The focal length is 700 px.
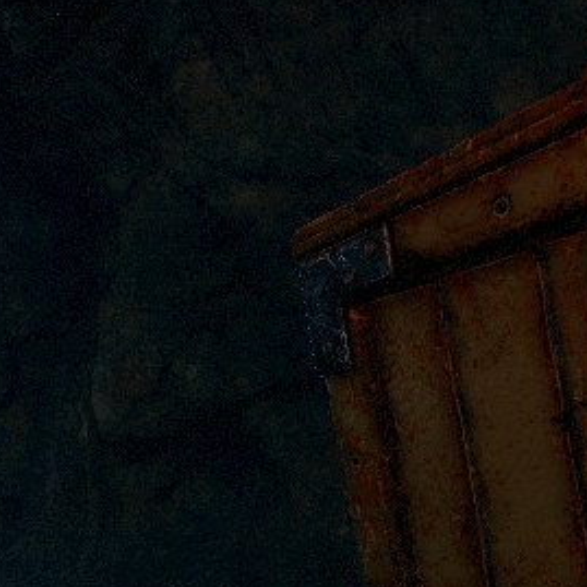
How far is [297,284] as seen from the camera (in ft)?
19.2

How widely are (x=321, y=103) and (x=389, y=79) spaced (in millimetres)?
523

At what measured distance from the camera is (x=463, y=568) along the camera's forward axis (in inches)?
39.6

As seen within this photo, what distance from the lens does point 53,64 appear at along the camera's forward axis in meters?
5.44

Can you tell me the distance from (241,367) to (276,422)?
498 millimetres

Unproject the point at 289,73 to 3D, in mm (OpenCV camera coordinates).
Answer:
(-56, -1533, 5285)

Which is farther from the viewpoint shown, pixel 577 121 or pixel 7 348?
pixel 7 348

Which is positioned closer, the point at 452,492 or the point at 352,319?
the point at 452,492

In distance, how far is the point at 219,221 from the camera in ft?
19.8

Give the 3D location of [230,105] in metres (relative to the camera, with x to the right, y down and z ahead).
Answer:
(-0.51, -1.40, 5.58)

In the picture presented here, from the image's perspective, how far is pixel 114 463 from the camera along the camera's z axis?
5291 mm

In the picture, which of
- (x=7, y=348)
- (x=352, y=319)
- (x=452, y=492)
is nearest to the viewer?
(x=452, y=492)

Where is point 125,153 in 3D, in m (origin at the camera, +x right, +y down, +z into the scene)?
(-1.44, -1.14, 6.00)

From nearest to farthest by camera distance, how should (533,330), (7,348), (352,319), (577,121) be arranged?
(577,121) → (533,330) → (352,319) → (7,348)

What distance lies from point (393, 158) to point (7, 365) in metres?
3.53

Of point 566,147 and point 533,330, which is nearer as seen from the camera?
point 566,147

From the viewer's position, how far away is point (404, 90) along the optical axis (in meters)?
5.47

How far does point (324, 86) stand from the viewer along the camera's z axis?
17.5 feet

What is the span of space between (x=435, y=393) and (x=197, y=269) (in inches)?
187

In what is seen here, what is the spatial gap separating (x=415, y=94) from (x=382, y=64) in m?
0.33

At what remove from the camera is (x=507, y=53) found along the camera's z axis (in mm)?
5182

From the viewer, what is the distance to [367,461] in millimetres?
1135

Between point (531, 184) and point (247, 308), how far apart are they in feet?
15.8
